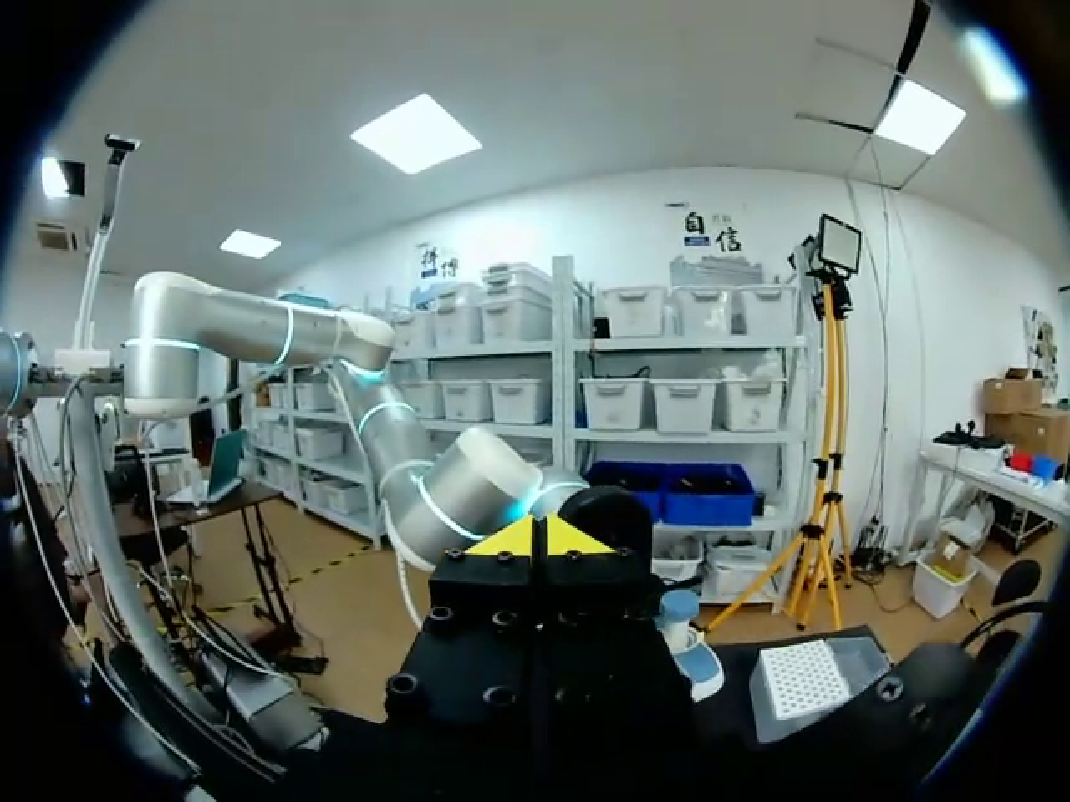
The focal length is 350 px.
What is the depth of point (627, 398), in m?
1.51
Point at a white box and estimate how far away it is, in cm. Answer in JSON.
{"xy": [519, 400], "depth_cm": 179.6}
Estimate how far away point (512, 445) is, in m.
2.26
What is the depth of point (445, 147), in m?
1.73
